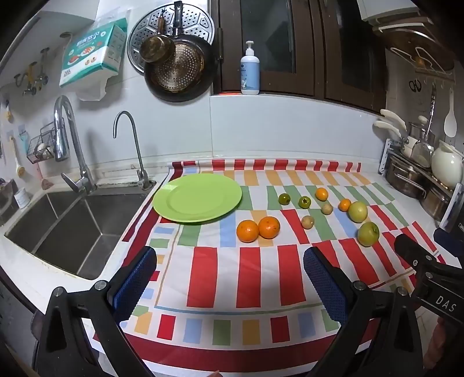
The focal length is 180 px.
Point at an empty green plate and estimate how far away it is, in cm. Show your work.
Location: (197, 199)
Edges: (152, 200), (242, 196)
Span in the image = √((242 - 152)² + (200 - 196)²) = 90 px
Real span ≈ 22.1 cm
Depth = focal length × real span / span in the image = 180 × 22.1 / 90 = 44.2 cm
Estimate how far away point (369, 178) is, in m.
0.517
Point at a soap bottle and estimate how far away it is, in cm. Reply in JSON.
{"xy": [249, 71], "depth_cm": 44.4}
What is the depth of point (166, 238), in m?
0.325
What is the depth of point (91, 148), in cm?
55.2
